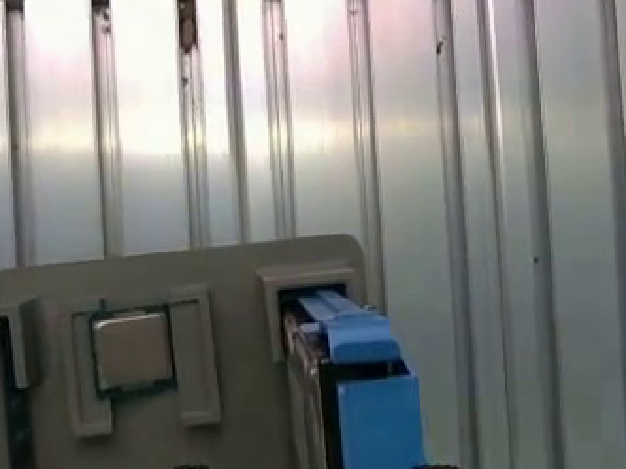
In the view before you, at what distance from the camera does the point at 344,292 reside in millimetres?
307

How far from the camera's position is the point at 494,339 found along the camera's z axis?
358mm

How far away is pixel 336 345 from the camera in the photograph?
0.602 feet

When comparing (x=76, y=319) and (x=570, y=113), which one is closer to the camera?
(x=76, y=319)

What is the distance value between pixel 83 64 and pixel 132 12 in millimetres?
33

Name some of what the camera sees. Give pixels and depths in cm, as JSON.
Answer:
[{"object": "disk", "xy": [355, 398], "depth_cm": 18.8}, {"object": "square chip", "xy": [132, 351], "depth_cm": 32.2}]

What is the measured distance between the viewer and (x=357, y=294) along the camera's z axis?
344 millimetres

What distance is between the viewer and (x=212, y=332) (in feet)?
1.069

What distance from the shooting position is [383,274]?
35.3 cm

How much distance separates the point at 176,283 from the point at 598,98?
0.217 metres

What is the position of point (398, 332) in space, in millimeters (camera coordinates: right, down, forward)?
(39, 45, 351)

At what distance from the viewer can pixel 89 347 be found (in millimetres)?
320

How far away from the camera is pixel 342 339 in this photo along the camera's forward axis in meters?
0.185

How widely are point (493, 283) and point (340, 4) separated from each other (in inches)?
5.87

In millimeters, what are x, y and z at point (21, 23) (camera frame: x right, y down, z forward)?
(-137, -99, 340)

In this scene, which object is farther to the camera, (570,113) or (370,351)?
(570,113)

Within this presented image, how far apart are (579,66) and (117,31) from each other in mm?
219
